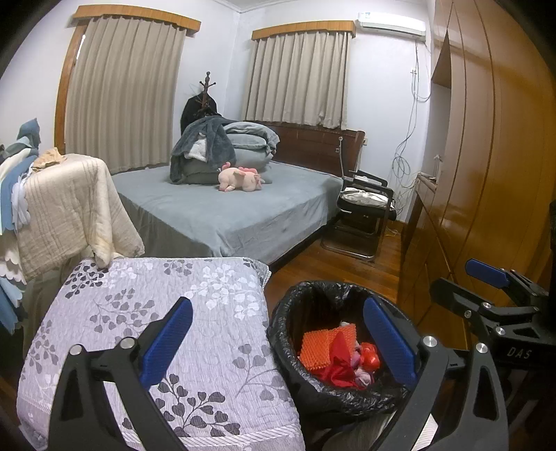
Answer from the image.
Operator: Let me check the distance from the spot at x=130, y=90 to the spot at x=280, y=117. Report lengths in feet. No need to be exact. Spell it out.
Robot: six feet
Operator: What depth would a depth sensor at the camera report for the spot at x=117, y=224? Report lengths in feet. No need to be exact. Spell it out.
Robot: two feet
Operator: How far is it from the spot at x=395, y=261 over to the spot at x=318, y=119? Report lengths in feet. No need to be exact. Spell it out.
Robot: six feet
